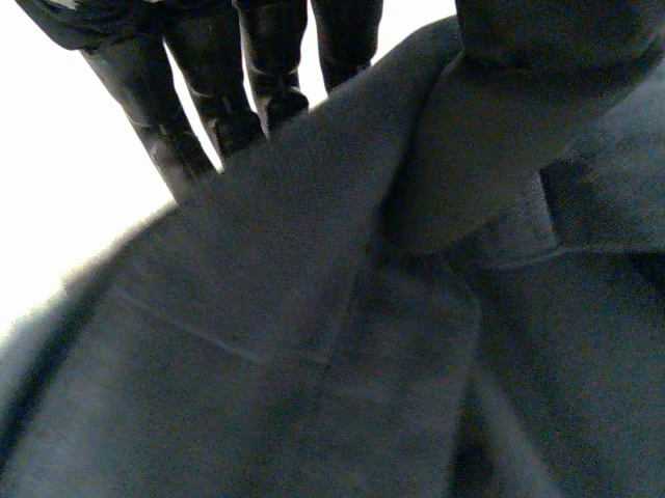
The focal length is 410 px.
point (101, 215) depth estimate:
57.5 centimeters
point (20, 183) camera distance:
53.0 centimeters
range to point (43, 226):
54.0 centimeters
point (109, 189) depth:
58.4 centimeters
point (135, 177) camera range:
60.5 centimeters
